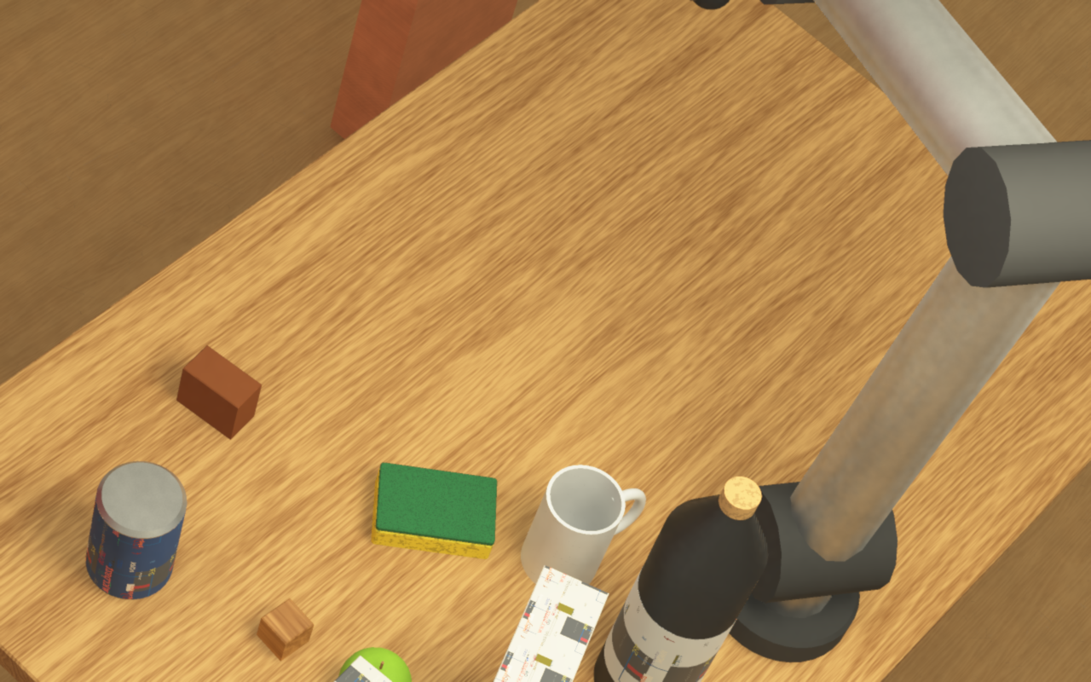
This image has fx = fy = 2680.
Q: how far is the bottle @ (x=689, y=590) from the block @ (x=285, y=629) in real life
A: 0.4 m
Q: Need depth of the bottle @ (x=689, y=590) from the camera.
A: 2.1 m
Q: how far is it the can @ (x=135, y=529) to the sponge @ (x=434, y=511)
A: 0.3 m
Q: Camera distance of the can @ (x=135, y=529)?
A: 2.2 m
